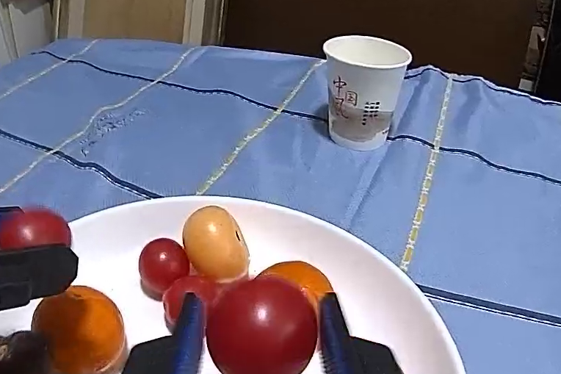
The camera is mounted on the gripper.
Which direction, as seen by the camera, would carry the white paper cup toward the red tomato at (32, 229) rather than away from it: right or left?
left

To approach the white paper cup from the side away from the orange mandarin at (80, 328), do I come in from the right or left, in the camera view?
right

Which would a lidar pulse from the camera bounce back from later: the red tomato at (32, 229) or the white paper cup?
the white paper cup

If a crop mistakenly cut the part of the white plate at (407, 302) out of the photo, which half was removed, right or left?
right

